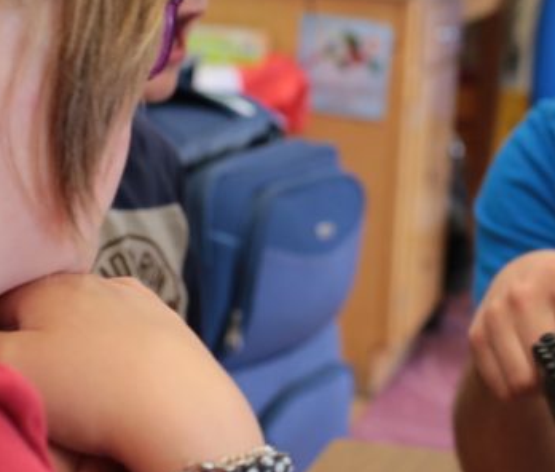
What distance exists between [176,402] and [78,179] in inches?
3.9

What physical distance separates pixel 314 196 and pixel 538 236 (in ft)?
2.71

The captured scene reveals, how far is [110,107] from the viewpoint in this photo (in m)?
0.63

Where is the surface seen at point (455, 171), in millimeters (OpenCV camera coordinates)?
(454, -165, 3910)

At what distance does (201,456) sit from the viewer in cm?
62

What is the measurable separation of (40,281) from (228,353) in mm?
1259

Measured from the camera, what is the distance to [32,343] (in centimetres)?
65

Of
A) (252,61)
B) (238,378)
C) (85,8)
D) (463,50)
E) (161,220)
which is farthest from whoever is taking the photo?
(463,50)

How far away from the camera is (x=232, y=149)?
6.80ft

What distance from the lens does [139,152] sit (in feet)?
4.14

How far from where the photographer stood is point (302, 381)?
211cm

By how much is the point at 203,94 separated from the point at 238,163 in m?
0.13

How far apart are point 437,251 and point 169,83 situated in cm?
231

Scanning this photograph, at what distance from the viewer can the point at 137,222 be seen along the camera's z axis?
1.23m

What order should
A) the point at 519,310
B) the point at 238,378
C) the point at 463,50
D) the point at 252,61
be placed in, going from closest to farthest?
the point at 519,310
the point at 238,378
the point at 252,61
the point at 463,50

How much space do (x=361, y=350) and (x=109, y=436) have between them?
2.58 metres

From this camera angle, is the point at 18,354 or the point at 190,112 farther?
the point at 190,112

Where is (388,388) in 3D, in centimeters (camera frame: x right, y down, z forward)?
(24, 33, 330)

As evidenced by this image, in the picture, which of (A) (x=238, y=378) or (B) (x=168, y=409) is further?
(A) (x=238, y=378)

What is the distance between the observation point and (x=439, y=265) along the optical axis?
364cm

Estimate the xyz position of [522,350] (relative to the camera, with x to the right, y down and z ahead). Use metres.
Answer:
(0.16, 0.08, 1.01)

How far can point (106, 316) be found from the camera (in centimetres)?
66
